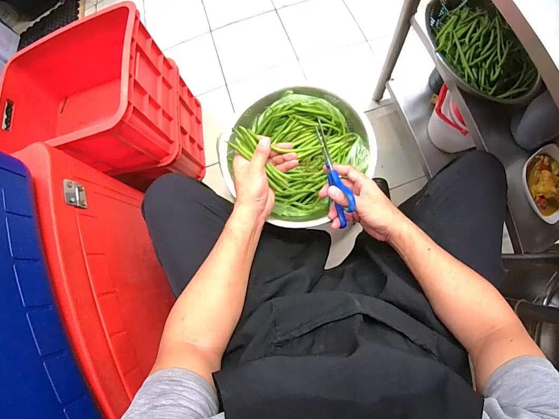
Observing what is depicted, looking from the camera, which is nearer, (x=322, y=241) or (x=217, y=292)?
(x=217, y=292)

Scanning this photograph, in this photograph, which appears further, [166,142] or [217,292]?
[166,142]

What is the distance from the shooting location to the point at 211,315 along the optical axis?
448 mm

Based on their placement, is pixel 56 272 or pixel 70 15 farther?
pixel 70 15

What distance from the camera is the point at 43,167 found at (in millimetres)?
454

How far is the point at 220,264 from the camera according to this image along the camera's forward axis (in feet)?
1.561

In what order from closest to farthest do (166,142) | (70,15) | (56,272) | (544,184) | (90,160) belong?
(56,272) < (544,184) < (90,160) < (166,142) < (70,15)

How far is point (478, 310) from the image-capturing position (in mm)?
385

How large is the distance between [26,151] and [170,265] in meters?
0.342

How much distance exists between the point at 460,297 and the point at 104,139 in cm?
73.2

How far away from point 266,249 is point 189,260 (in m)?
0.140

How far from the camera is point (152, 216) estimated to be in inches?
21.99

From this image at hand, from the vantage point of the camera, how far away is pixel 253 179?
0.503 m

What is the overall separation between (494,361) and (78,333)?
0.601 m

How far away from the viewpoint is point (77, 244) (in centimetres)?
50.0

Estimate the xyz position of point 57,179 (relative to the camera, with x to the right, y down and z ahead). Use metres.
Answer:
(-0.396, -0.044, 0.479)

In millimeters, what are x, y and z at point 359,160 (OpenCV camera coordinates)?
(153, -92, 606)

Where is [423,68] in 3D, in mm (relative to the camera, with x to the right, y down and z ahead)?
(465, -449, 903)

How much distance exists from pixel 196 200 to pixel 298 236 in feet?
0.690

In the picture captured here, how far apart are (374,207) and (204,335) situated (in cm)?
31.8

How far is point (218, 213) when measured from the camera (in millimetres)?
540

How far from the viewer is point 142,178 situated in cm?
97.9

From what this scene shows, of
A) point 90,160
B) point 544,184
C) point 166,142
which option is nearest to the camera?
point 544,184
